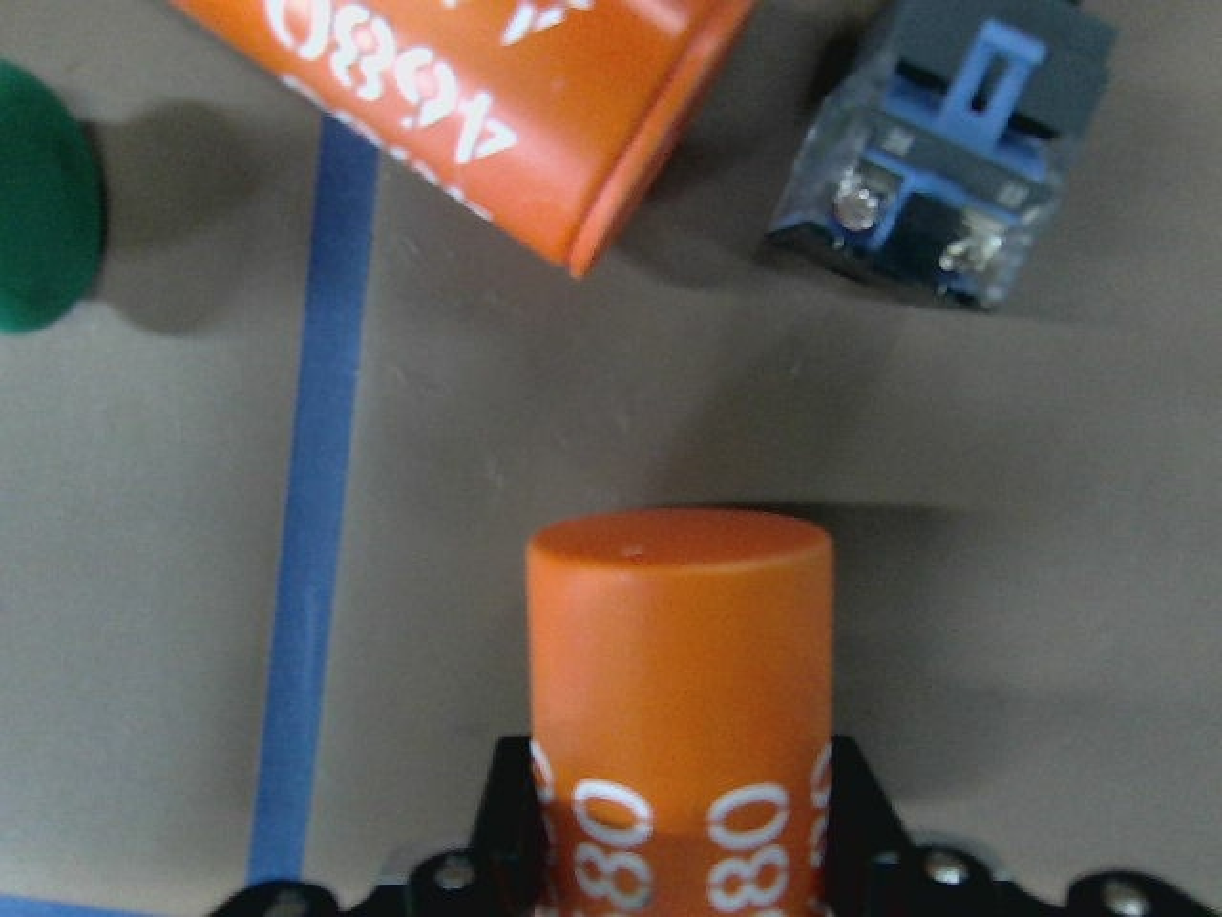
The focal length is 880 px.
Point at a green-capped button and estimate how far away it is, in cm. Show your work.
Pixel: (48, 167)
Endpoints: (51, 92), (51, 321)
Apparent size = 321 − 92 = 229 px
Actual size ≈ 3.5 cm
Distance from the camera = focal length × actual size / apparent size = 880 × 3.5 / 229 = 13.4 cm
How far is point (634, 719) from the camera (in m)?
0.119
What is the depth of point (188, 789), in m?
0.159
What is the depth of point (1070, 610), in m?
0.161
